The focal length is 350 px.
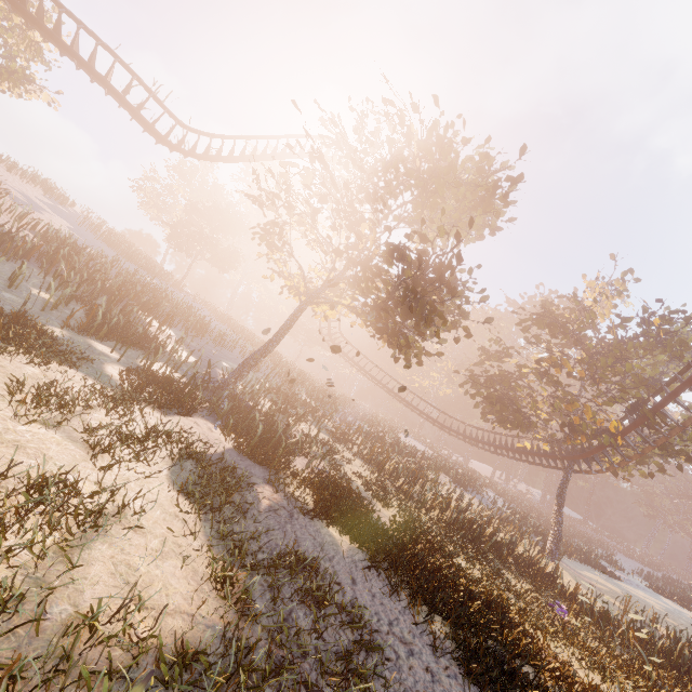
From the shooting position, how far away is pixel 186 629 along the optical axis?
12.8 ft

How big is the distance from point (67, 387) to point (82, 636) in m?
5.64

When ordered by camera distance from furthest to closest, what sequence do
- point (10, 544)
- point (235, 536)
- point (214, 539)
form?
point (235, 536) > point (214, 539) > point (10, 544)

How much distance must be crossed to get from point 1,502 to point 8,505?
8 cm

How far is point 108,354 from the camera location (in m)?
10.9

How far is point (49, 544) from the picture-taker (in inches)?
156

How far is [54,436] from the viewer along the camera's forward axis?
19.2 ft

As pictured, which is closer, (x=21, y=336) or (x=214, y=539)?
(x=214, y=539)

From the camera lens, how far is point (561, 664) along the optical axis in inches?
356

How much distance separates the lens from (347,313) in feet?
68.8

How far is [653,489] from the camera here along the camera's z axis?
242 feet

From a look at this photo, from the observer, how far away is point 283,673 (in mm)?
3852

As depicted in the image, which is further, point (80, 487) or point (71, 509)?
point (80, 487)

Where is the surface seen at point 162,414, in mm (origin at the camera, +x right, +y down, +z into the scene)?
(-4895, 1834, 9242)

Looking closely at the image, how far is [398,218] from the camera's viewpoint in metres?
16.2

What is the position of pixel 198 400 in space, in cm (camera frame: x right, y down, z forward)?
(-461, 170, 1080)

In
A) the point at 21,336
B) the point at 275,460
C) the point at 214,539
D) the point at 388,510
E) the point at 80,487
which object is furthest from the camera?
the point at 388,510

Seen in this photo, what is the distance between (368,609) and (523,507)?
52.2 m

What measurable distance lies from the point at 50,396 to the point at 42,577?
415cm

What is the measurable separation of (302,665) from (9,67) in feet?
104

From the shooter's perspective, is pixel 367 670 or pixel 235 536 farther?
pixel 235 536

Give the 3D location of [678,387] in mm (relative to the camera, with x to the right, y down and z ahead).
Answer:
(17147, 2147, 17844)

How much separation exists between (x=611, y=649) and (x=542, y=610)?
8.20ft
